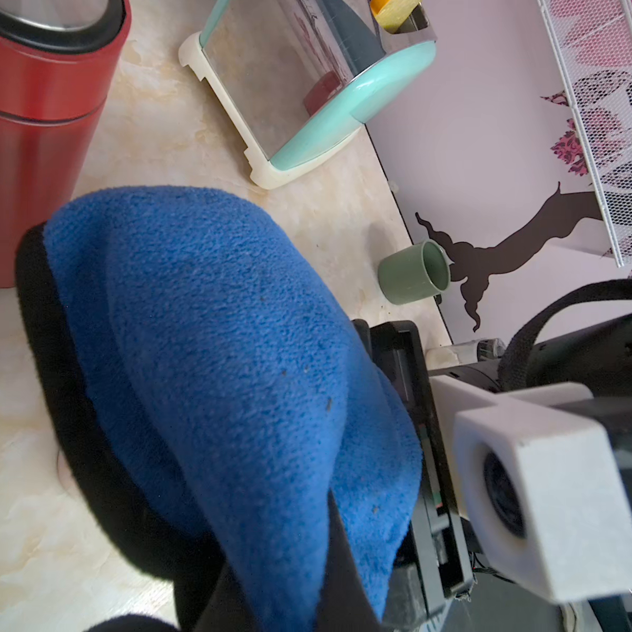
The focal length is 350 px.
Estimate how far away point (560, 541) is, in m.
0.068
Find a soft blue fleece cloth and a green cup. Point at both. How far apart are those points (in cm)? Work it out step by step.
Soft blue fleece cloth: pixel (248, 409), depth: about 7.0 cm
Green cup: pixel (413, 273), depth: about 51.5 cm
Gap across the image: about 20.7 cm
Depth gap = 51.5 - 7.0 = 44.5 cm
Total distance = sqrt(gap across the image^2 + depth gap^2) = sqrt(20.7^2 + 44.5^2) = 49.1 cm
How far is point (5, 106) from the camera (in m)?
0.111
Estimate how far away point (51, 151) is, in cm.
13.8
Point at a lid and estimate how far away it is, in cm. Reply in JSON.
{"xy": [73, 27], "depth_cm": 10.5}
